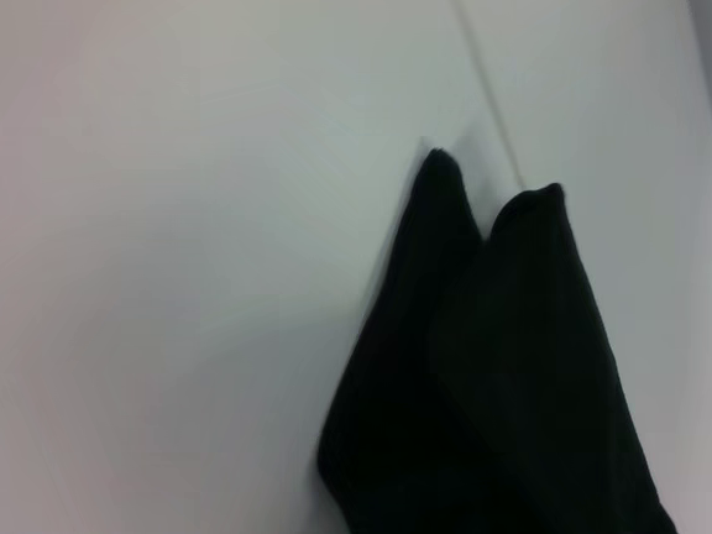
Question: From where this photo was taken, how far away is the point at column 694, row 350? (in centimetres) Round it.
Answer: Its depth is about 59 cm.

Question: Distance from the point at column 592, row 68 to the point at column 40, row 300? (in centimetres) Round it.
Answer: Roughly 37 cm in a straight line.

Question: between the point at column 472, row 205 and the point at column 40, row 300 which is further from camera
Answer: Probably the point at column 472, row 205.

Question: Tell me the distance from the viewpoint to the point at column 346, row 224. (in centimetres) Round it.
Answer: Around 20 cm.

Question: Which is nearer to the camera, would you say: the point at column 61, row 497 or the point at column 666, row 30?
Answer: It's the point at column 61, row 497.

